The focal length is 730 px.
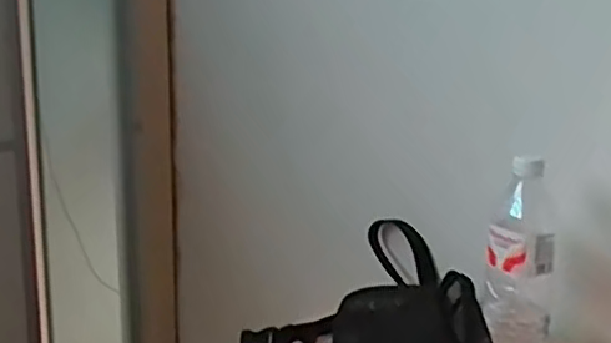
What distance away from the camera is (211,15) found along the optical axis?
1286 mm

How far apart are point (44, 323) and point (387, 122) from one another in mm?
802

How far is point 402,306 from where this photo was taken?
842mm

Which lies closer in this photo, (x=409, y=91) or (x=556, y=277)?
(x=556, y=277)

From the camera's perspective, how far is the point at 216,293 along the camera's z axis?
1585mm

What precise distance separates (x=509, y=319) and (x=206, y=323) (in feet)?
2.950

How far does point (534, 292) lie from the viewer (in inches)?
30.17

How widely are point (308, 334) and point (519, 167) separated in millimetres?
292

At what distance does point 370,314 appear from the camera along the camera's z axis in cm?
83.6

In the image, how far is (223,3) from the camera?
129.8cm

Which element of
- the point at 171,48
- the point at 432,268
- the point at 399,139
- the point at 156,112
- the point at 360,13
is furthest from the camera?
the point at 399,139

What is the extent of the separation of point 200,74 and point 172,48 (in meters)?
0.098

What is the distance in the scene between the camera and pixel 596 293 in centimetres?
82.0

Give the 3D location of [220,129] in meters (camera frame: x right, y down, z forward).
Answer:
(-0.158, -0.079, 1.355)

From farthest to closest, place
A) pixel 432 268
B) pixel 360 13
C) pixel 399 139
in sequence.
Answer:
pixel 399 139
pixel 360 13
pixel 432 268

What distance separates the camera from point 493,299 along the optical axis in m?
0.786

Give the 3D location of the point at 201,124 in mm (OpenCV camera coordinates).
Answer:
(-188, -85, 1317)

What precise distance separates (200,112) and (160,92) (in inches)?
3.52

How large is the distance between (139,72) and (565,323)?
768mm

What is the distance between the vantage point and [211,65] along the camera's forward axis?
51.16 inches

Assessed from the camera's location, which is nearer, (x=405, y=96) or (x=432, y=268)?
(x=432, y=268)

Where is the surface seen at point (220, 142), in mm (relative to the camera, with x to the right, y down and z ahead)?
(-162, -54, 1387)

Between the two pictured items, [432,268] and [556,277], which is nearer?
[556,277]
